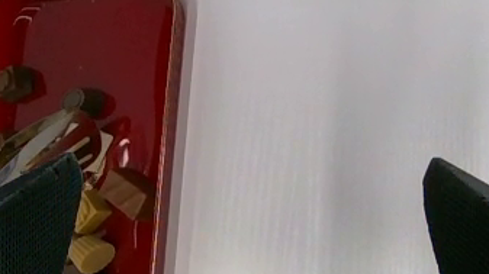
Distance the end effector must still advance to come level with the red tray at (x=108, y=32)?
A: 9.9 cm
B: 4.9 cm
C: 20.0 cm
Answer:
C
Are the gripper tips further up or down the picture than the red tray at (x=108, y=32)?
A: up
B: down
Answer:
B
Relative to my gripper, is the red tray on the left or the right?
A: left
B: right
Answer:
A
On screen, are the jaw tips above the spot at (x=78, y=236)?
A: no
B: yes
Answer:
B
